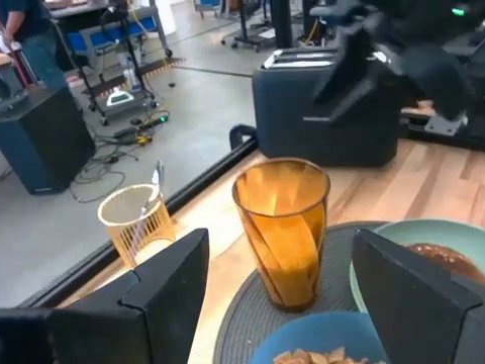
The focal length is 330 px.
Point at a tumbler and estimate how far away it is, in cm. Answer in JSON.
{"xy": [281, 228], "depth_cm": 27.9}
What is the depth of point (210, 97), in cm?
339.5
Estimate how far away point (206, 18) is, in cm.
566.9
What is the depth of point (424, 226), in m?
0.407
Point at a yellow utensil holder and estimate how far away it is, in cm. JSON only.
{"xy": [131, 218], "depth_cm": 40.9}
